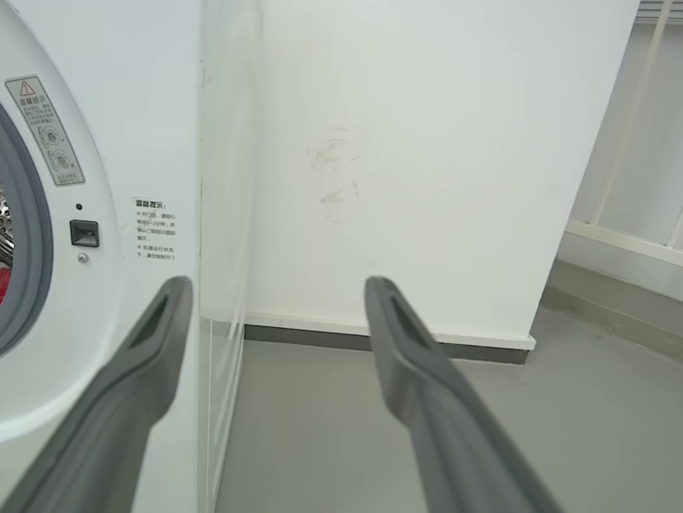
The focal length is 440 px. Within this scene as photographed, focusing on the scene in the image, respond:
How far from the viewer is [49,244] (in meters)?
0.334

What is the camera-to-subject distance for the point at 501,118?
0.922 meters

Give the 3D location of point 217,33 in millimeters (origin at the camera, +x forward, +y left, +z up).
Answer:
(313, 91, 164)

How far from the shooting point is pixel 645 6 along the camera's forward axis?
4.239 feet

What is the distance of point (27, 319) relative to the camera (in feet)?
1.172

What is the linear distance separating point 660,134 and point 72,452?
1674 millimetres

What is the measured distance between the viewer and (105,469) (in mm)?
60

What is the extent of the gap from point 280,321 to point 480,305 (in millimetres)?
470

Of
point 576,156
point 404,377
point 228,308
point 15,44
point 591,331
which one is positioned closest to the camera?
point 404,377

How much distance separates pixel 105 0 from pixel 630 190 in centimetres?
157.1

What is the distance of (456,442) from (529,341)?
3.774 feet

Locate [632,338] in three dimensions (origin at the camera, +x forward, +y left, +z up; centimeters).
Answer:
(134.1, -81.0, -23.0)

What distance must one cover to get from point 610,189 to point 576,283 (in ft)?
0.995

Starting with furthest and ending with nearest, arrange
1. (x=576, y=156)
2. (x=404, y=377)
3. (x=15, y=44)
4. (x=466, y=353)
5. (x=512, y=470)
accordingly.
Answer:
(x=466, y=353), (x=576, y=156), (x=15, y=44), (x=404, y=377), (x=512, y=470)

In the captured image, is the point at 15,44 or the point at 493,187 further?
the point at 493,187

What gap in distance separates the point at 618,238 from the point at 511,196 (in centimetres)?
70.8

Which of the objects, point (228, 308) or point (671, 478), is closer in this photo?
point (228, 308)

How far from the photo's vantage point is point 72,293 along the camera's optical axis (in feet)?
1.152

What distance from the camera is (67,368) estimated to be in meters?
0.380

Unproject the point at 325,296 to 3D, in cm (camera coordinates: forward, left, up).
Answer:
(104.6, 3.9, -9.4)

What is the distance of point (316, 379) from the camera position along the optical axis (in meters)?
0.976

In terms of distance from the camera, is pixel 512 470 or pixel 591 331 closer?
pixel 512 470

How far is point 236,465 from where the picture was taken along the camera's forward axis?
2.384ft
